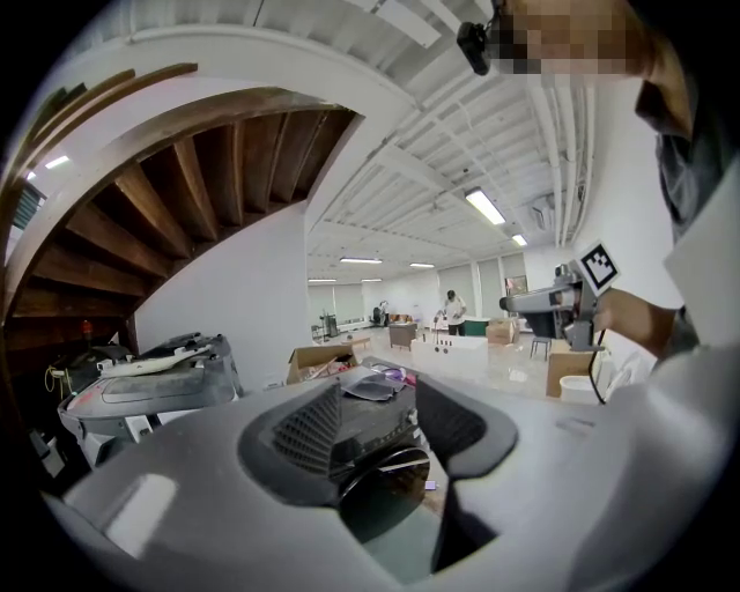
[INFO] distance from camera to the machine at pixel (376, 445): 49 cm
